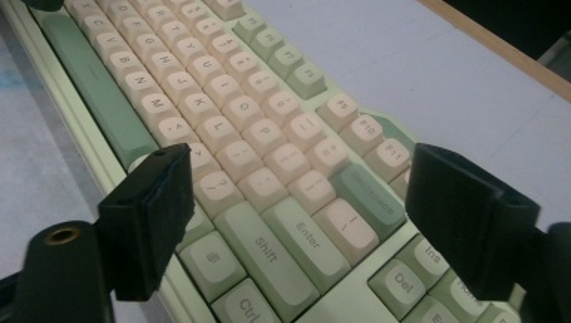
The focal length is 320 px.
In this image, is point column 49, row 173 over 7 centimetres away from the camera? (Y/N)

Y

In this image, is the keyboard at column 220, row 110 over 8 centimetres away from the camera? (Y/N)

Y

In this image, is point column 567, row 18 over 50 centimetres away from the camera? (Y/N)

Y

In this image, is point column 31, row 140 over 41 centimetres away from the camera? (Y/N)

N

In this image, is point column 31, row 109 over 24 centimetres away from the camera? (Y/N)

N

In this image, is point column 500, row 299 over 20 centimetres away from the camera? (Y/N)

N

